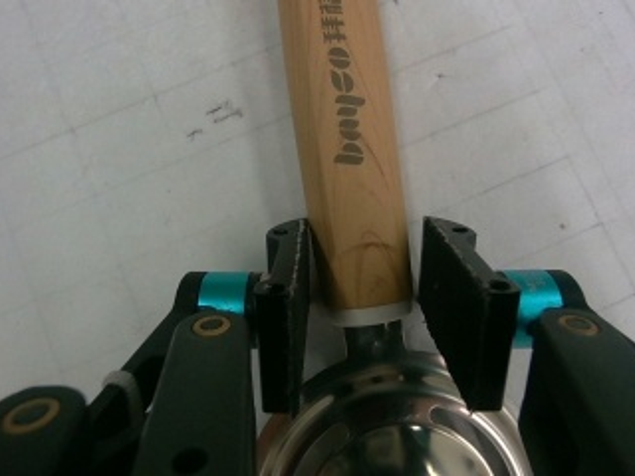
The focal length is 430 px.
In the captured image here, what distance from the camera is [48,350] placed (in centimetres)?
11.0

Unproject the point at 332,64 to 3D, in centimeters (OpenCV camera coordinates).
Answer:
(0.3, -3.5, 8.7)

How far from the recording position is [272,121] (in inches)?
4.47

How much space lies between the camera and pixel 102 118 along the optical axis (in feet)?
0.376

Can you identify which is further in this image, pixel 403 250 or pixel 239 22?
pixel 239 22

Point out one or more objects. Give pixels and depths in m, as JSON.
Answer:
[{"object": "utensil", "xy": [352, 127], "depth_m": 0.087}]

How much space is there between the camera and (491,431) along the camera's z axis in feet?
0.274

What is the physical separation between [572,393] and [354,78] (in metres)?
0.066

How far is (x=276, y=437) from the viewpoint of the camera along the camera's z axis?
0.086 m

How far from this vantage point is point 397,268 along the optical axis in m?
0.086

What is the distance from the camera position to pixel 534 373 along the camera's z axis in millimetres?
63

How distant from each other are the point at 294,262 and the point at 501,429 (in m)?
0.052

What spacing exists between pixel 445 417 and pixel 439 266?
0.030 metres

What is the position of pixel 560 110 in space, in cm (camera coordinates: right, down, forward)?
(6.4, -3.4, 11.3)

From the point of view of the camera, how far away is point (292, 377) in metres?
0.070

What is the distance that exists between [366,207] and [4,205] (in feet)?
0.314

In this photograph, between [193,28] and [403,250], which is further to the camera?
[193,28]

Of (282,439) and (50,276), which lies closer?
(282,439)
